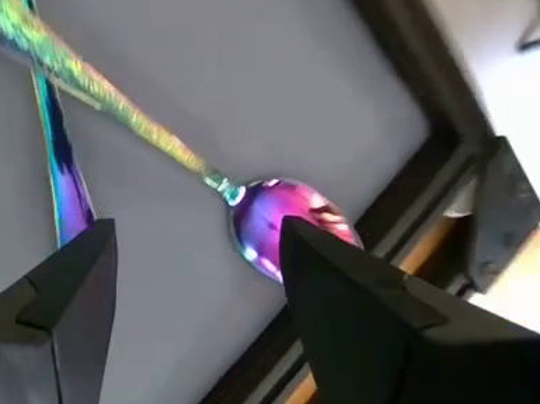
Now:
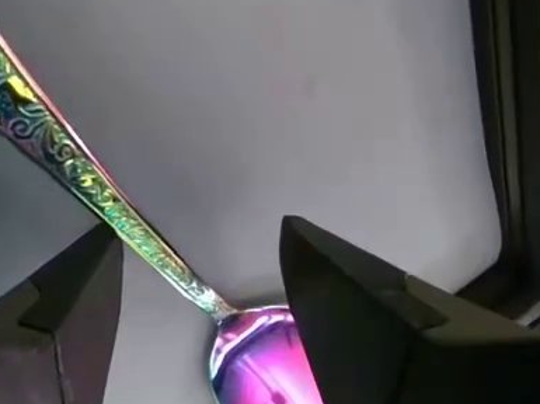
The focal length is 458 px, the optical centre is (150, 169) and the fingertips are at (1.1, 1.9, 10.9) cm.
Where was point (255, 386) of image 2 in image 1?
[258, 219]
